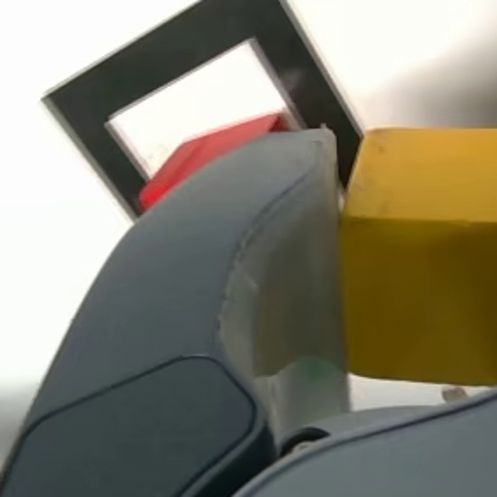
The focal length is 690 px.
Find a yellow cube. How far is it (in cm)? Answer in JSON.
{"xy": [448, 221], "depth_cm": 12.1}
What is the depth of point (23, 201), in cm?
26.8
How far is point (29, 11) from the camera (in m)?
0.229
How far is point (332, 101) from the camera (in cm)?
22.8
